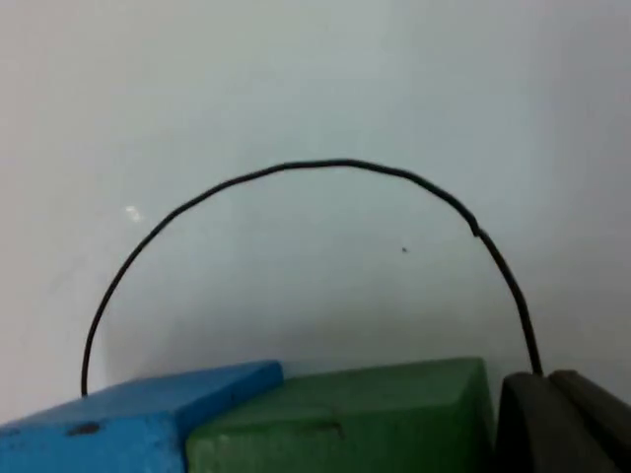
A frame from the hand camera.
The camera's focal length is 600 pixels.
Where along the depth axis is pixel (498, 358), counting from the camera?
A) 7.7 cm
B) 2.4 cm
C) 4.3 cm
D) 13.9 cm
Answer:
D
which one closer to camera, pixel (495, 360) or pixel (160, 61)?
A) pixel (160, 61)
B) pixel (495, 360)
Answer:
B
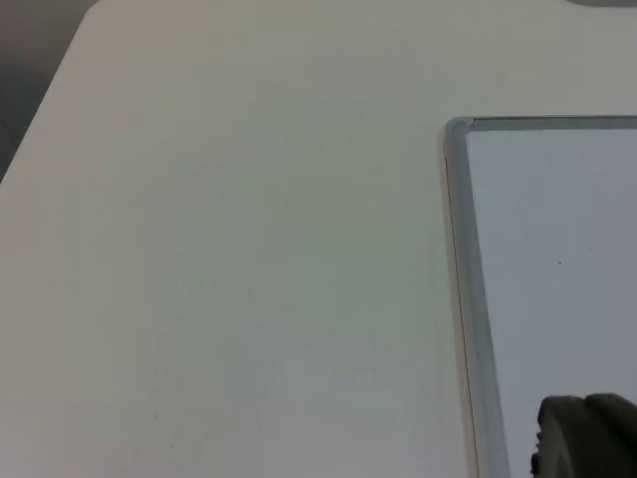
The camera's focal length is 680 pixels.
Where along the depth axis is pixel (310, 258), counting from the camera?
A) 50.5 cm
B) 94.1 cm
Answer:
A
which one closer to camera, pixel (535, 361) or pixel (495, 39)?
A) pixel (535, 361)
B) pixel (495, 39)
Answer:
A
